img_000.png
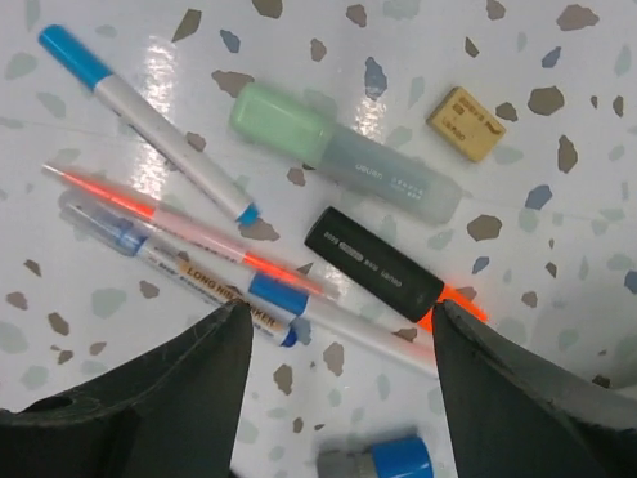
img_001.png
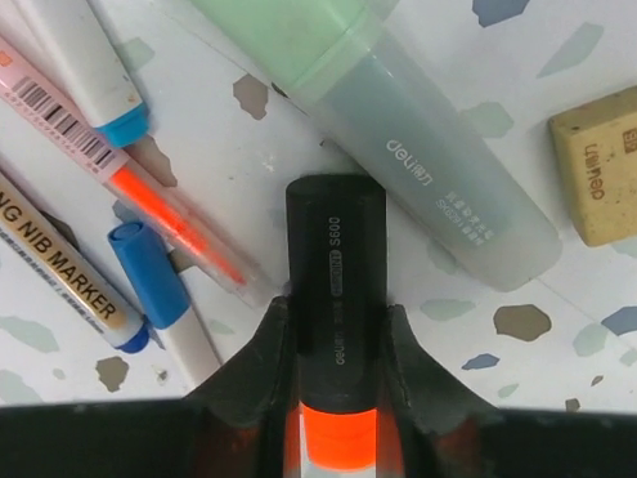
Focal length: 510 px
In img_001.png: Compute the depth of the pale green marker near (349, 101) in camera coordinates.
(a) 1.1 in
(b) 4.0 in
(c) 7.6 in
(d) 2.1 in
b
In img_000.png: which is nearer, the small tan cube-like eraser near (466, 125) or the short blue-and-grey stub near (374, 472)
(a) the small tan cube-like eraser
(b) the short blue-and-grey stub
a
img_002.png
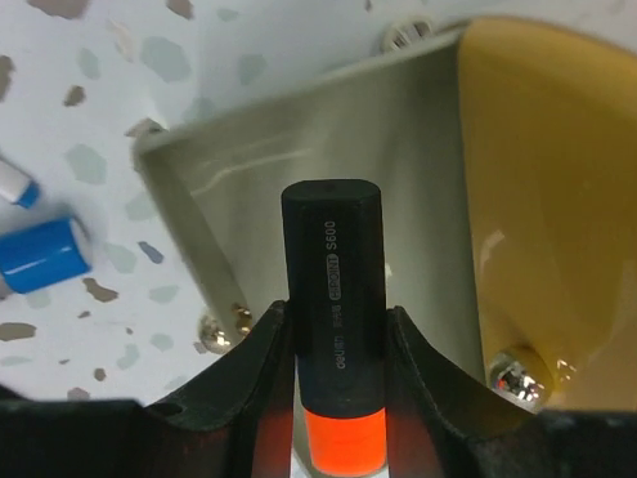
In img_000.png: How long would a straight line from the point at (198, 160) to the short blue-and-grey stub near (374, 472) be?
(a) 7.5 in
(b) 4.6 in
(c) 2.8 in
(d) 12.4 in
a
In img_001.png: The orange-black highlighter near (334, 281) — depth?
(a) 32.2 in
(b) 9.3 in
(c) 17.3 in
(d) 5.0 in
d
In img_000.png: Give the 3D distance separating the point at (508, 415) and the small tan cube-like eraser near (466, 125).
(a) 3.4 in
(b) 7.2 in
b
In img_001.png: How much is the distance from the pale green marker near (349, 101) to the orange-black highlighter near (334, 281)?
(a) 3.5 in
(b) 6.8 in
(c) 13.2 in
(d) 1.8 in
d
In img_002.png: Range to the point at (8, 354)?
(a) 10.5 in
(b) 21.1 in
a
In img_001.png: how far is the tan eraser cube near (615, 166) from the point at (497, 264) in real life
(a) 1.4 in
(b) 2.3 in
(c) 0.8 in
a
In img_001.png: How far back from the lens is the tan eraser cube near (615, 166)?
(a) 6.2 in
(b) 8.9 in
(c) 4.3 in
c
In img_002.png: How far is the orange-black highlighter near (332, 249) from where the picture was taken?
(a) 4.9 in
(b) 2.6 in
a
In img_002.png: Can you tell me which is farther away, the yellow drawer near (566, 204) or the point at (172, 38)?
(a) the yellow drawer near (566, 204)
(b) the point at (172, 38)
b
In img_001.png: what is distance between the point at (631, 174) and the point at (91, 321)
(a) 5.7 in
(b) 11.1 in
a
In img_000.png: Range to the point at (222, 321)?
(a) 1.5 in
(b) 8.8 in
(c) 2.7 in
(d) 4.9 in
d
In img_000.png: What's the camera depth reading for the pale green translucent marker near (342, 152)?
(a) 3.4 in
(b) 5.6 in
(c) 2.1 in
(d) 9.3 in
d
